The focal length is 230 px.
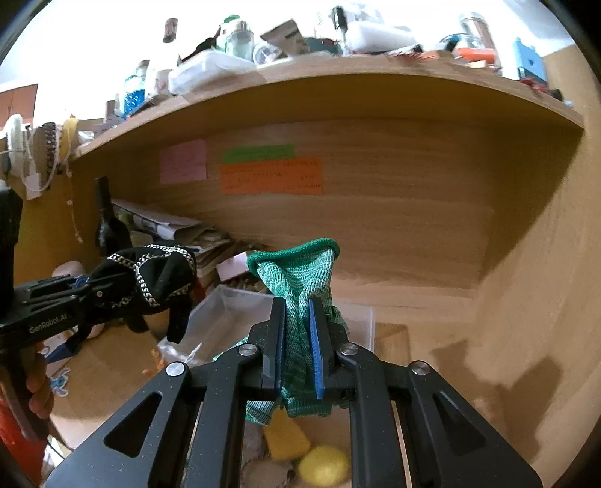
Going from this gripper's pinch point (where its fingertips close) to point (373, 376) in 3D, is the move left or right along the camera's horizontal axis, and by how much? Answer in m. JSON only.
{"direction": "right", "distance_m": 0.024}

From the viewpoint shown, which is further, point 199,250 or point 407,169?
point 199,250

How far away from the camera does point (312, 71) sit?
13.1 centimetres

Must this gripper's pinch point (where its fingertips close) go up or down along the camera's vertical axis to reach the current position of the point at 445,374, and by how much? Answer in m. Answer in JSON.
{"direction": "down", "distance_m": 0.139}

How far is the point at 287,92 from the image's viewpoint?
0.566ft

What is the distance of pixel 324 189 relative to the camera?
0.37 metres

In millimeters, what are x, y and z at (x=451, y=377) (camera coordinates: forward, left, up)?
(230, -216, -178)

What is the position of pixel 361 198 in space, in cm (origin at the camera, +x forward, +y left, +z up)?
(36.0, -10.7, 8.0)

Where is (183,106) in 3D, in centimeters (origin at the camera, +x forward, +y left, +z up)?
(16.7, 10.4, 13.1)

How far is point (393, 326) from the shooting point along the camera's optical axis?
0.35 m

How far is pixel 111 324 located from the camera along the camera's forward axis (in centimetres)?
34.6

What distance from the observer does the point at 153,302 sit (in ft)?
0.54

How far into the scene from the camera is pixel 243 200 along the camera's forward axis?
419mm

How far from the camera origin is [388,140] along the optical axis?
31.2 centimetres

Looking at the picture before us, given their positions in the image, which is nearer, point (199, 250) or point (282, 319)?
point (282, 319)

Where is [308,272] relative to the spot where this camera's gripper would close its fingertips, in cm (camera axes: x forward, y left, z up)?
(1.1, -0.7, 2.2)

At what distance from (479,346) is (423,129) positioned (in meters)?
0.36

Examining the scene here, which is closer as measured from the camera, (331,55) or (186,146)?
(331,55)

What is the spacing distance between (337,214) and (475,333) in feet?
1.08

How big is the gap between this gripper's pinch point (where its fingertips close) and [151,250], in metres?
0.15

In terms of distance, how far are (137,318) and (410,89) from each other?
485 mm

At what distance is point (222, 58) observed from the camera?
12.6 centimetres

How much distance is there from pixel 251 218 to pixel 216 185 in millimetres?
98

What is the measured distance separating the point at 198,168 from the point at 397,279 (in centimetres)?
43.9

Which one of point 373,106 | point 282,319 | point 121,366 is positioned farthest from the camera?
point 121,366

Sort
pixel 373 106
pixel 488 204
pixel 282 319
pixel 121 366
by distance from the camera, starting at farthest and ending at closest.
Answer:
1. pixel 488 204
2. pixel 121 366
3. pixel 373 106
4. pixel 282 319

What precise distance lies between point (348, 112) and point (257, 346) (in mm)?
296
